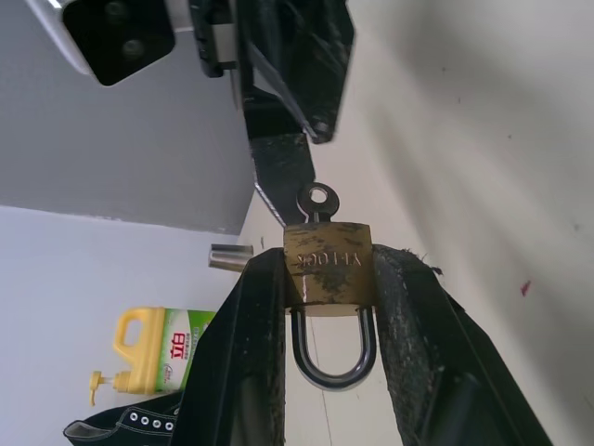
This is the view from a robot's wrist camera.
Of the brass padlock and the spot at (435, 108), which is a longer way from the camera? The spot at (435, 108) is the farther one.
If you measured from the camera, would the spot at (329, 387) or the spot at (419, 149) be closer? The nearer one is the spot at (329, 387).
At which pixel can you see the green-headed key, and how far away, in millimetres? I can't see the green-headed key here.
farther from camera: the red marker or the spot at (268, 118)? I can't answer that: there isn't a red marker in the photo.
